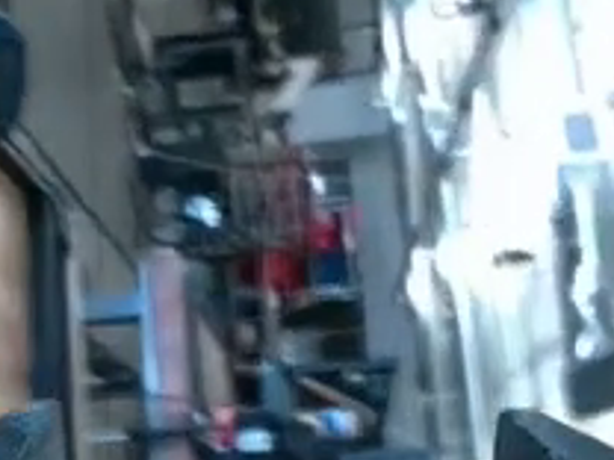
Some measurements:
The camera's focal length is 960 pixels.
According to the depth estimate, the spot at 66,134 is 3.6 m from the camera.
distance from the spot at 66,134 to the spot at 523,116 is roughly 1.7 m
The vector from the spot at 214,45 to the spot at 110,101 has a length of 0.5 m.
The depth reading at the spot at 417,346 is 3.6 m.
